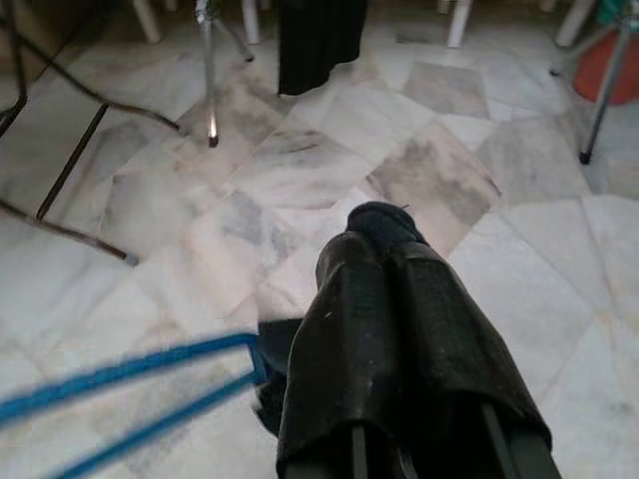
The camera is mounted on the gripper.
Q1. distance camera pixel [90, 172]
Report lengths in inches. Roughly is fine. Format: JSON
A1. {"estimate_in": 43}

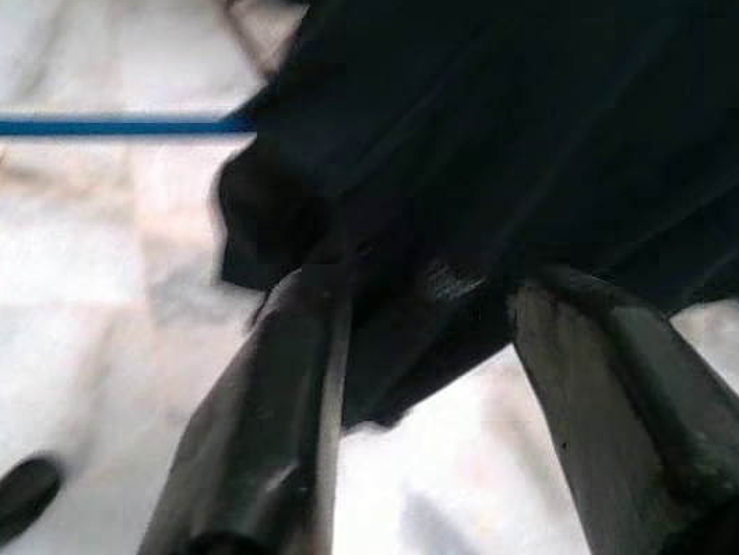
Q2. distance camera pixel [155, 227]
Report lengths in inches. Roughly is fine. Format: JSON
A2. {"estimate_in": 34}

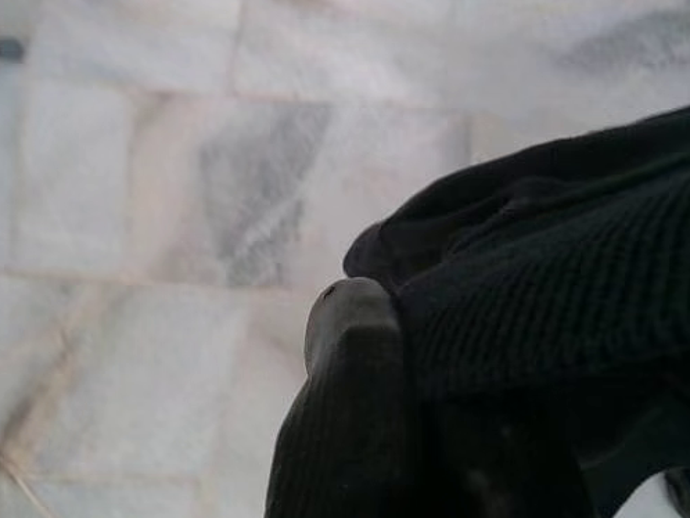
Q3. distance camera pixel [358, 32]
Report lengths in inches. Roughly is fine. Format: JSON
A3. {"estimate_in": 28}

